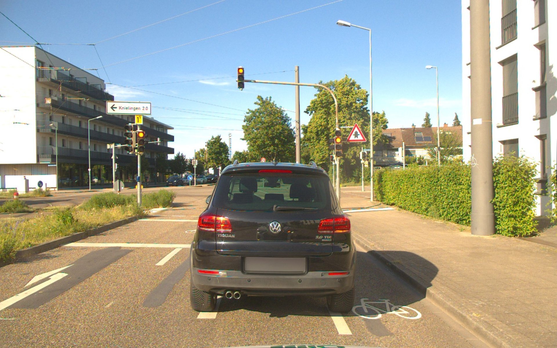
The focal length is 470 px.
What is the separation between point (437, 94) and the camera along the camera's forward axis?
3163 centimetres

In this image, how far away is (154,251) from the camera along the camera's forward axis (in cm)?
933

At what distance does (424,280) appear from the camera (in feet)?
21.5

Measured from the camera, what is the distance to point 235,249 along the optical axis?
15.5 ft

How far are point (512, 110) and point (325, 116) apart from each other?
1293 inches

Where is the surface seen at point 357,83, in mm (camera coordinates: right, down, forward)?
(8292, -9226, 51934)

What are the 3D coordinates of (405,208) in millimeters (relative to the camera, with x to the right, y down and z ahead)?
(4887, 1439, 18721)

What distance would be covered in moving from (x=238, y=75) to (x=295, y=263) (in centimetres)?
1548

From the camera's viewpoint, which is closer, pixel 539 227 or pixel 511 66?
pixel 539 227

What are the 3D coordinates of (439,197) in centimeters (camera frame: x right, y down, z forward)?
(483, 76, 1452)

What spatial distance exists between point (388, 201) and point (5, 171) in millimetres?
52973

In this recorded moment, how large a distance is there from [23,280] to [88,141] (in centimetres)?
6799

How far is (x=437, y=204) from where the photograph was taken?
14.6 metres

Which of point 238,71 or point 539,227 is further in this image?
point 238,71

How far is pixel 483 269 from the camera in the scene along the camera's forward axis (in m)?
7.01

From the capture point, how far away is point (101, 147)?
245 ft

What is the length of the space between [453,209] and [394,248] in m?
4.87

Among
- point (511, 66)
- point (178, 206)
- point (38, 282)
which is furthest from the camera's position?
point (178, 206)

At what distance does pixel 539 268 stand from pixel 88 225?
10139 mm

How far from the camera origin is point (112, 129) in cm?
7894

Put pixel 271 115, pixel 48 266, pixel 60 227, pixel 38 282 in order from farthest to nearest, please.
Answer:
1. pixel 271 115
2. pixel 60 227
3. pixel 48 266
4. pixel 38 282

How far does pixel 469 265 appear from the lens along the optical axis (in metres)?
7.36
